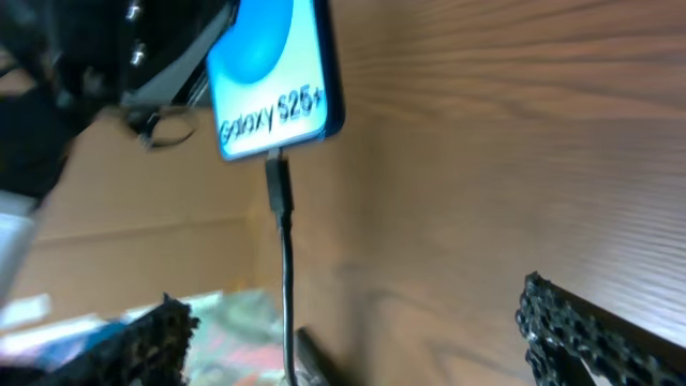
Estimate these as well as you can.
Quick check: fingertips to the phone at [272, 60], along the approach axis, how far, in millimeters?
67 millimeters
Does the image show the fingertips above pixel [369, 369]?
yes
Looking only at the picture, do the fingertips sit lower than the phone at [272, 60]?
yes
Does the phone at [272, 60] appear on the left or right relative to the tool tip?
left
